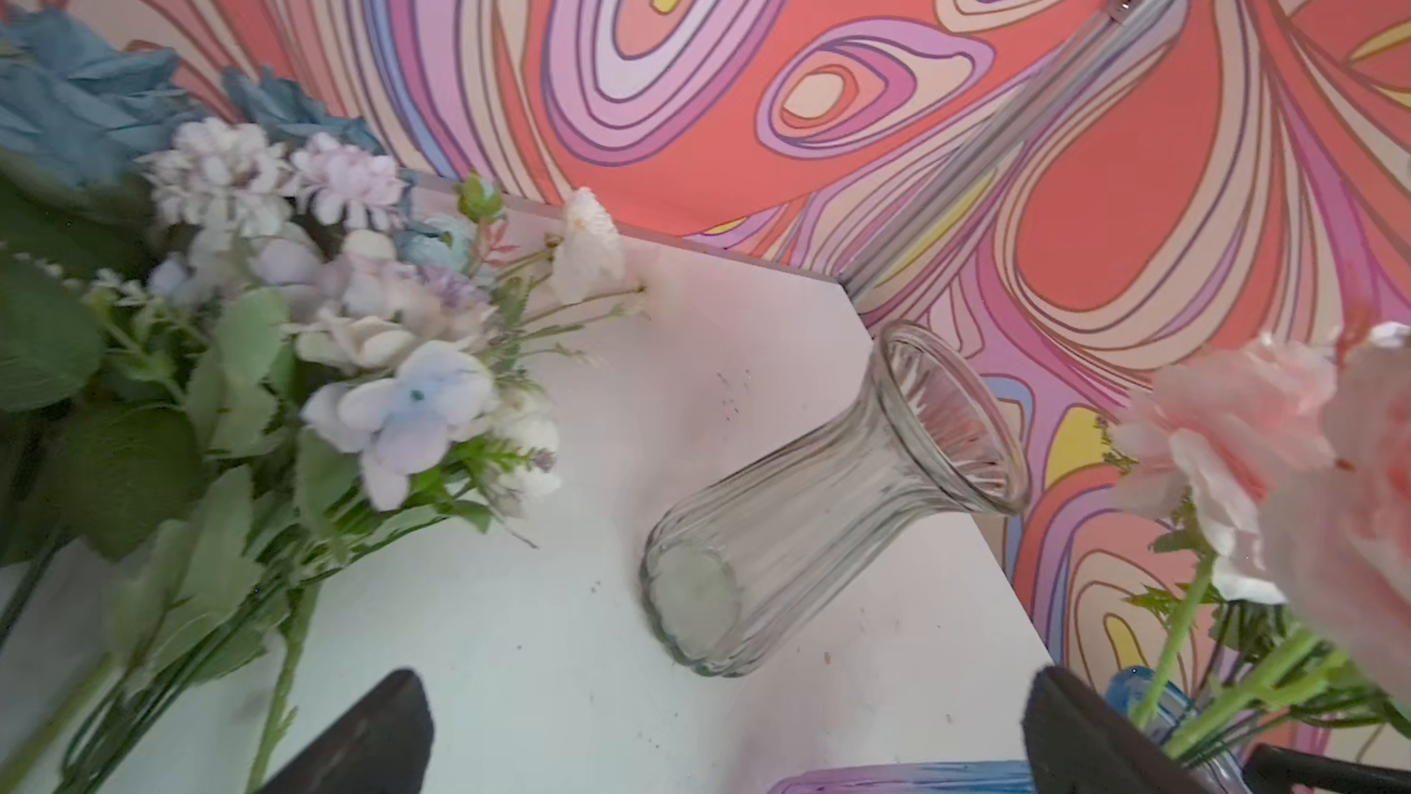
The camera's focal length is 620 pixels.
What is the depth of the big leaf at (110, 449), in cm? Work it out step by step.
Real span ≈ 4.0 cm
Opposite edges: (82, 408), (161, 521)
Apparent span = √((161 - 82)² + (521 - 408)²) = 138 px
Distance = focal length · real span / apparent span = 620 · 4.0 / 138 = 18.0 cm
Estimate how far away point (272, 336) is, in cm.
18.5
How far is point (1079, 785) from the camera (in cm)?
8.1
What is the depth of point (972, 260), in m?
0.786
